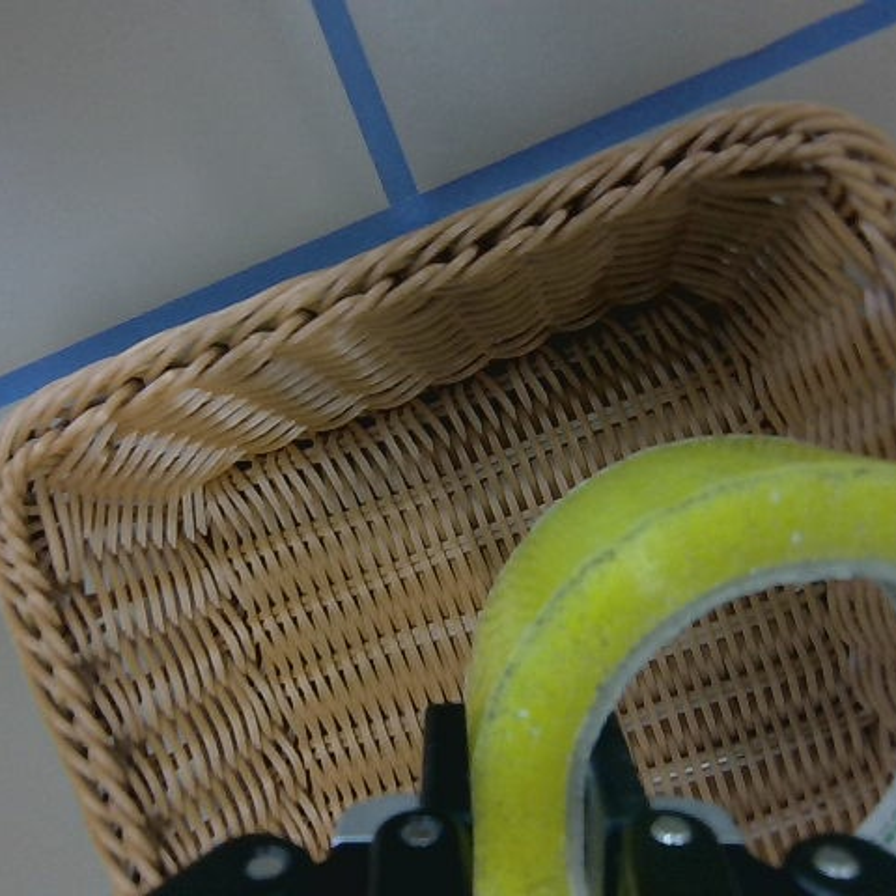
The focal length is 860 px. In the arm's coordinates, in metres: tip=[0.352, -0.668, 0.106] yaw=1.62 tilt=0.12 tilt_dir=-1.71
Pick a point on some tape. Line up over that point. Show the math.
Tape: pixel (689, 527)
Spot straight below the gripper: (518, 761)
Error right in the picture ≈ 0.026 m
Error up in the picture ≈ 0.049 m
Picture right, in the arm's axes = (cos(yaw), sin(yaw)) = (cos(1.62), sin(1.62)) = (-0.049, 0.999)
Picture up, in the arm's axes = (-sin(yaw), cos(yaw)) = (-0.999, -0.049)
Move = error right × picture right + error up × picture up = 0.026 × (-0.049, 0.999) + 0.049 × (-0.999, -0.049) = (-0.050, 0.024) m
New position = tip + move = (0.352, -0.668) + (-0.050, 0.024) = (0.302, -0.644) m
Length of the move = √((-0.050)² + 0.024²) = 0.055 m
Lined up already (within 0.02 m)? 0.055 ≥ 0.02, so no
